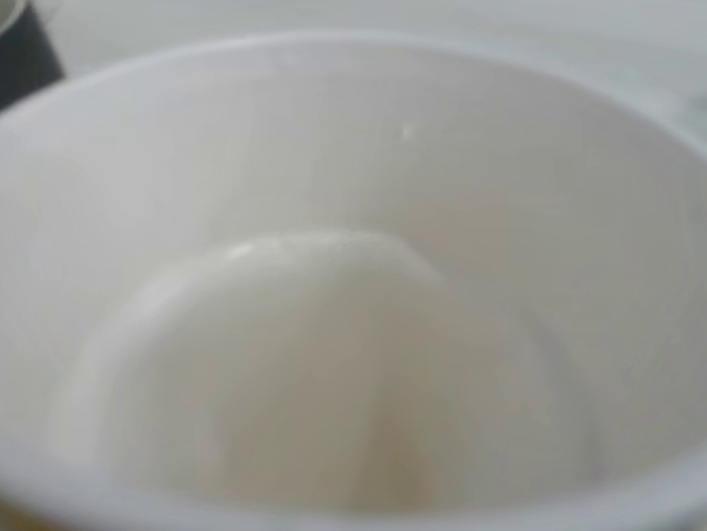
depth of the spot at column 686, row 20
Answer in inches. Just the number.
14.1
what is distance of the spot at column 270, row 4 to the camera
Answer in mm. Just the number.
371
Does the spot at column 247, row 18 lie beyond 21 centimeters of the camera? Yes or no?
Yes.
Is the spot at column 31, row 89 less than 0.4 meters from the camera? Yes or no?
Yes.
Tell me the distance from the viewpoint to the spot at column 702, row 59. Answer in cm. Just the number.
33.3
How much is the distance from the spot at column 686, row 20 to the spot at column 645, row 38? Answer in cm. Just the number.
2.7
